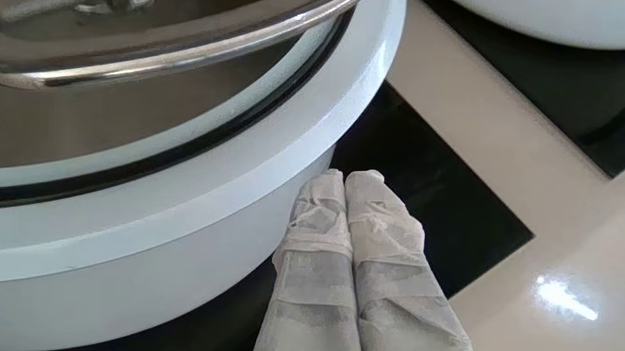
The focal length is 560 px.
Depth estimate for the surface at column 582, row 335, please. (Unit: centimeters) Approx. 32.3 centimeters.
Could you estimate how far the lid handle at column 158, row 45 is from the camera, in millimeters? Approx. 134 millimeters.
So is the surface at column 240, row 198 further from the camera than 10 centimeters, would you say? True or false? True.
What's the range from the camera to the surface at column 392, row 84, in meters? Approx. 0.415 meters.
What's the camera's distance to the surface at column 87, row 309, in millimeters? Approx. 225 millimeters.
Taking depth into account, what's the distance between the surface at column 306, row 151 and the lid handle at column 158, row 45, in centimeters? Approx. 7.8 centimeters.
